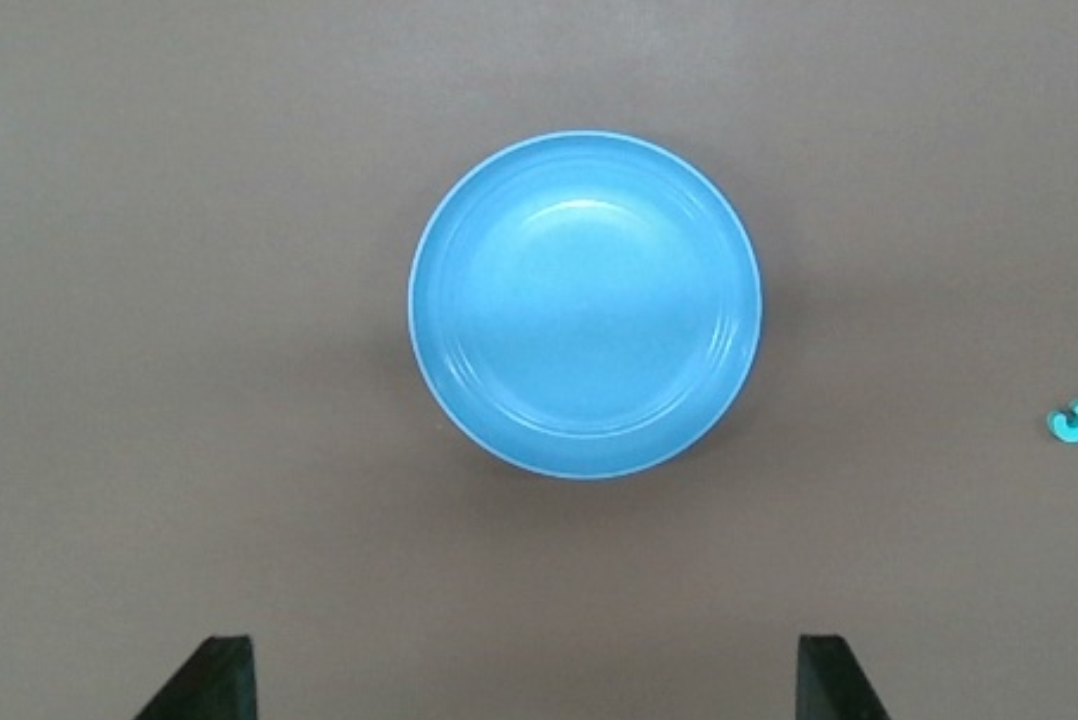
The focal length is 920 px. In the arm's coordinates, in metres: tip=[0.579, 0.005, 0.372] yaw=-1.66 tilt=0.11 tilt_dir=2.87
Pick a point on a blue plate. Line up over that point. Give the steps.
Blue plate: pixel (585, 305)
Where the gripper would land: (581, 287)
Offset right in the image ≈ 0.001 m
Offset up in the image ≈ -0.010 m
Image right, in the arm's axes = (cos(yaw), sin(yaw)) = (cos(-1.66), sin(-1.66)) = (-0.089, -0.996)
Image up, in the arm's axes = (-sin(yaw), cos(yaw)) = (0.996, -0.089)
Move = offset right × image right + offset up × image up = 0.001 × (-0.089, -0.996) + (-0.010) × (0.996, -0.089) = (-0.010, 0.000) m
Goal = tip + move = (0.579, 0.005) + (-0.010, 0.000) = (0.569, 0.005) m
Distance to move = √((-0.010)² + 0.000²) = 0.010 m
Lined up already (within 0.02 m)? 0.010 < 0.02, so yes
